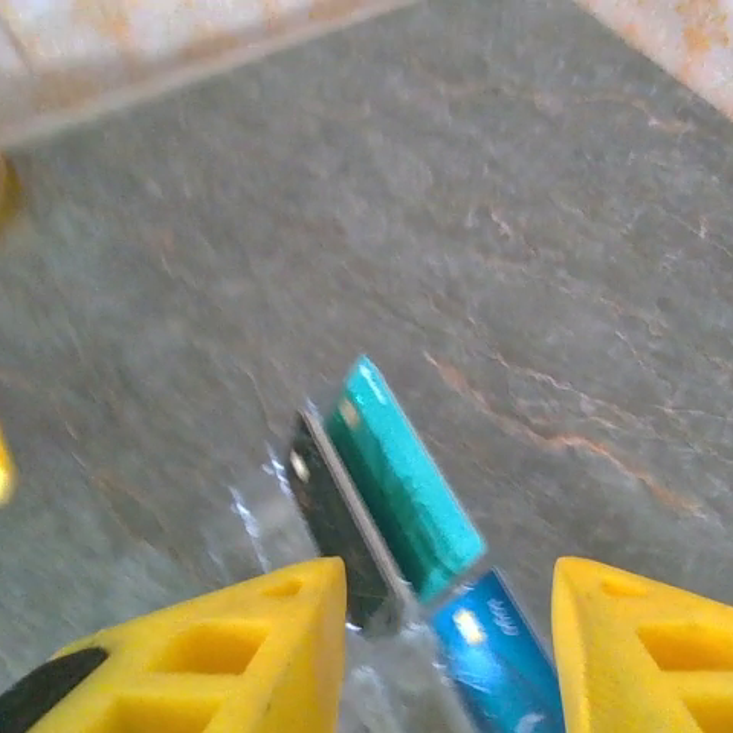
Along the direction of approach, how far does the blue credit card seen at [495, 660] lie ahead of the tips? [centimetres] 6.8
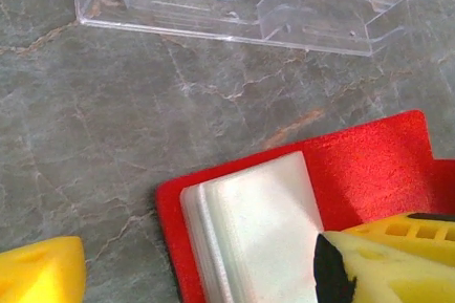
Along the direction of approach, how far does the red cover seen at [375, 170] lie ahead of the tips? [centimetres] 11.4
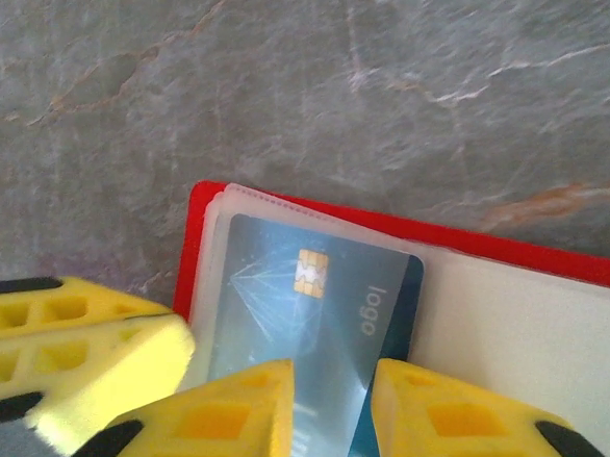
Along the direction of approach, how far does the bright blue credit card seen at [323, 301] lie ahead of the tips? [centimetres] 2.5
